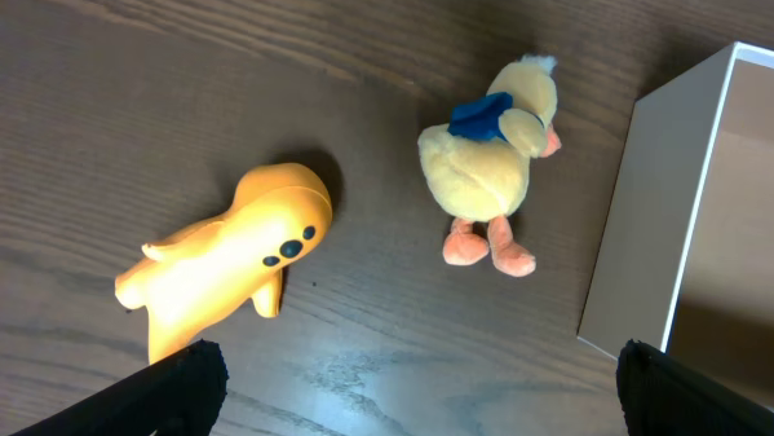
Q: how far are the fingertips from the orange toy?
192 mm.

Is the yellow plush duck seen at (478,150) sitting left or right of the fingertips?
Right.

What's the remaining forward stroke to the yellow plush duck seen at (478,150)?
177 mm.

